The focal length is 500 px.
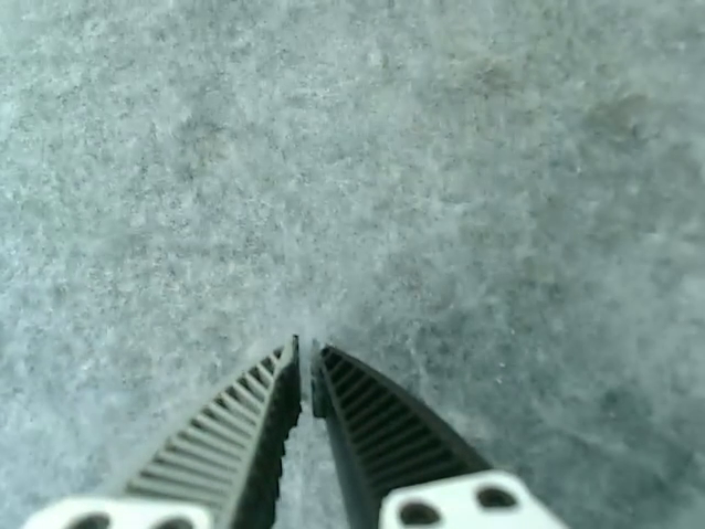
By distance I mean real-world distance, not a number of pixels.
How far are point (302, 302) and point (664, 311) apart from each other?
9.8cm

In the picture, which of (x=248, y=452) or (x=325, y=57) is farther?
(x=325, y=57)

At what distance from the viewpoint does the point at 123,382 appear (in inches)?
6.03

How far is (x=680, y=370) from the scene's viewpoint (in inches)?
5.03

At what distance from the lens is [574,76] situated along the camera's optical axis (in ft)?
0.48

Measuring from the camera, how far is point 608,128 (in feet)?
0.47

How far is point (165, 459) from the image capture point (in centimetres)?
8.7

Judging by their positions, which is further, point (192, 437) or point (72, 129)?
point (72, 129)

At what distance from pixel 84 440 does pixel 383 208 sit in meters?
0.12

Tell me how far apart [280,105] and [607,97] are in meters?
0.10

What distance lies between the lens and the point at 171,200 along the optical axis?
0.16m

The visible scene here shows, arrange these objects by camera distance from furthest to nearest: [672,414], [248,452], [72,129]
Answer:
[72,129], [672,414], [248,452]

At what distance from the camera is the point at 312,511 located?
0.439 ft

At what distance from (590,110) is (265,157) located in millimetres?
97

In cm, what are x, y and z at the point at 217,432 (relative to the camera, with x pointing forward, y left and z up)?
(9.4, 2.6, -3.2)

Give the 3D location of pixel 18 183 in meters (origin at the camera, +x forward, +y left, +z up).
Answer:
(0.173, 0.116, 0.028)

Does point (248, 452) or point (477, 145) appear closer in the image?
point (248, 452)

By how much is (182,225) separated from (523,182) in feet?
0.34

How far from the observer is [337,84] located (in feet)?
0.52

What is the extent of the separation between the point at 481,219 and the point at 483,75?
0.04 meters

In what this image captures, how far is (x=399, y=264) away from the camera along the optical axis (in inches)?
5.72

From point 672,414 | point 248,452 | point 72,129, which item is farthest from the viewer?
point 72,129

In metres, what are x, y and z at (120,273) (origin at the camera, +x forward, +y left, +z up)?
(0.160, 0.074, -0.003)
